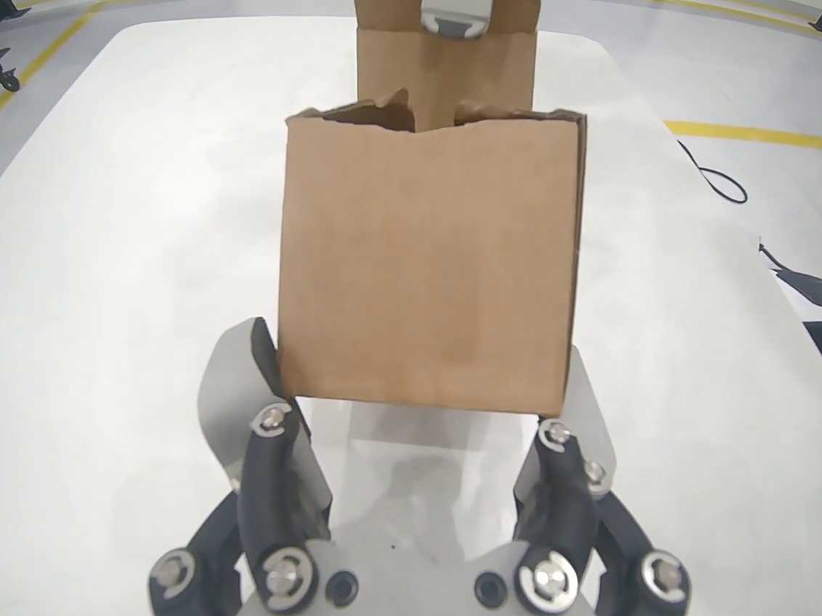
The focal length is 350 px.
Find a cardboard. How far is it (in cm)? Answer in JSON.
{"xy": [430, 256], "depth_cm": 9.8}
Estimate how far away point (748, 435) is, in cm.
18.6
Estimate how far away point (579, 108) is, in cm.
34.0
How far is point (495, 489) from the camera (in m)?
0.162
